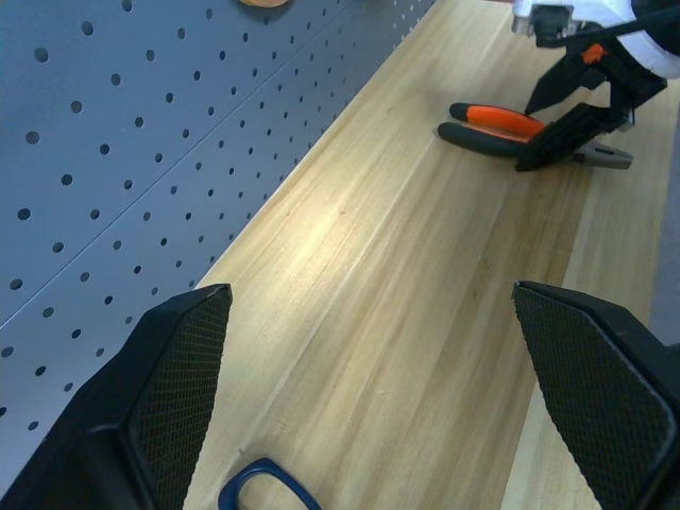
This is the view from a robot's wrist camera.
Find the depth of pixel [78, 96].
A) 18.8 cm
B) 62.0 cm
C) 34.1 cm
A

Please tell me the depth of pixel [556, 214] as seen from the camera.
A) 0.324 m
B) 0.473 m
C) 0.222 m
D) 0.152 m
A

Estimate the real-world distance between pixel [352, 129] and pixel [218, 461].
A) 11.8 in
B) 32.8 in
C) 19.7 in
A

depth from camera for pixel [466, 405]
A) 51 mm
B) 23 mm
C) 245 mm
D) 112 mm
C

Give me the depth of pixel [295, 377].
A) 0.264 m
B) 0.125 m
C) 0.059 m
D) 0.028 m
A

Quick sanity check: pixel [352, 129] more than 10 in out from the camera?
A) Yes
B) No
A

